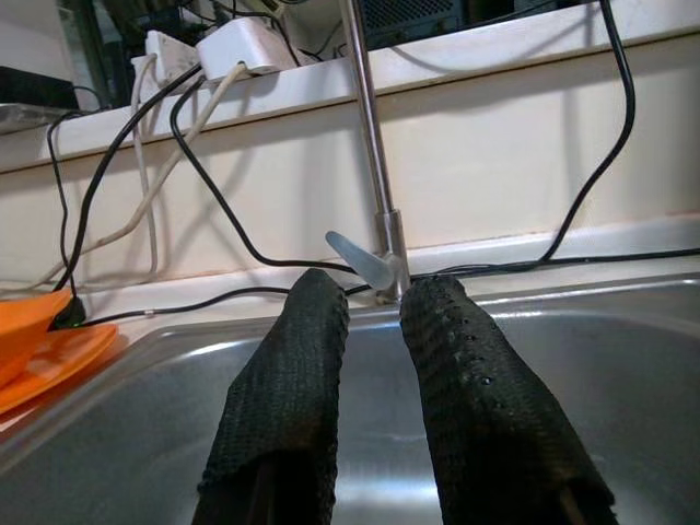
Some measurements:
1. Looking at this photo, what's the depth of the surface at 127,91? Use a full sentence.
Looking through the camera, the surface at 127,91 is about 0.524 m away.
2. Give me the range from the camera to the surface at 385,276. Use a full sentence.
The distance from the camera to the surface at 385,276 comes out to 0.381 m.
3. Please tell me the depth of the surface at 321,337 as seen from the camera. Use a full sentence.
The camera is separated from the surface at 321,337 by 0.074 m.
